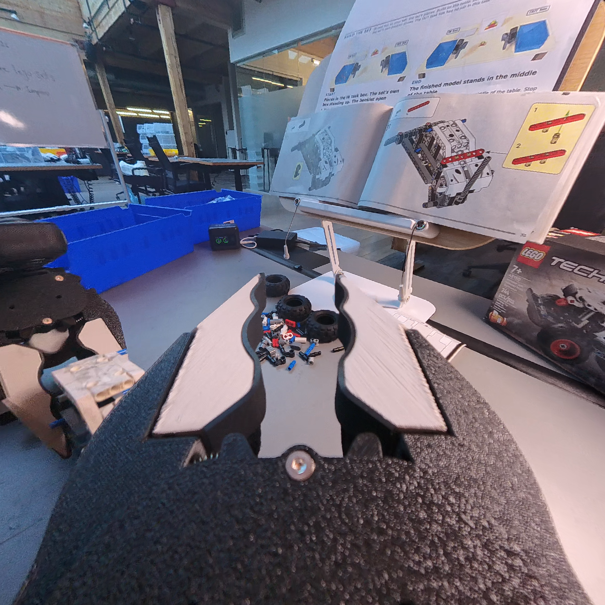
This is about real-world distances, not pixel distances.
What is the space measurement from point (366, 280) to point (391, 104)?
0.944ft

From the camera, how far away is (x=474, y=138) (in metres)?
0.251

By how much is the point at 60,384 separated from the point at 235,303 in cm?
16.1

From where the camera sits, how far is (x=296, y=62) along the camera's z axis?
4430 mm

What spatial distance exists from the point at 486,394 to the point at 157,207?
0.763 metres

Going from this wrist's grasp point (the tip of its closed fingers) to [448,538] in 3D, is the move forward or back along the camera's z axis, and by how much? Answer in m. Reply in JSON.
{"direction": "back", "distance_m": 0.110}

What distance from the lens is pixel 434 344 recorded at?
34.6 centimetres

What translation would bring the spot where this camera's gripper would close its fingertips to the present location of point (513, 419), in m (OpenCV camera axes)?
(0.215, 0.134, 0.106)

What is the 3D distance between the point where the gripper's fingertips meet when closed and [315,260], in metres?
0.479

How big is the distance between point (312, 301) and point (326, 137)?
0.825ft

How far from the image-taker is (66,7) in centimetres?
473.8

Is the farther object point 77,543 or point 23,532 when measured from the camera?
point 23,532

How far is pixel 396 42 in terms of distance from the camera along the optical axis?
0.318 metres

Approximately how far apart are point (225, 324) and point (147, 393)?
34 mm

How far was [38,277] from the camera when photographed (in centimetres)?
23.0

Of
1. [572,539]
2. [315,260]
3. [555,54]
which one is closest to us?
[572,539]

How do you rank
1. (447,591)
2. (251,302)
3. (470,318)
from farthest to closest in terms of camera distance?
(470,318), (251,302), (447,591)

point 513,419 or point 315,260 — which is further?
point 315,260

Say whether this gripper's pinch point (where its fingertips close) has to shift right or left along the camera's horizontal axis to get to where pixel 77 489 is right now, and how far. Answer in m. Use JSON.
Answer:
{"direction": "left", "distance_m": 0.045}

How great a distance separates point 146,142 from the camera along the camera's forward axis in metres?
4.823

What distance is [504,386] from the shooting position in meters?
0.296

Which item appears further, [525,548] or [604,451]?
[604,451]

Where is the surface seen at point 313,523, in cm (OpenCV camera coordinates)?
(0.2, 3.8, 4.4)

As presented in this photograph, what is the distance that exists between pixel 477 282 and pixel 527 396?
7.093 ft

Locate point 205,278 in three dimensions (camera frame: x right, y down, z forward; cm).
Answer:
(-20.2, -5.1, 53.2)

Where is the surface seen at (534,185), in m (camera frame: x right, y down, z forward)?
(0.207, -0.104, 0.226)

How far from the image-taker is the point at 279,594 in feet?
0.122
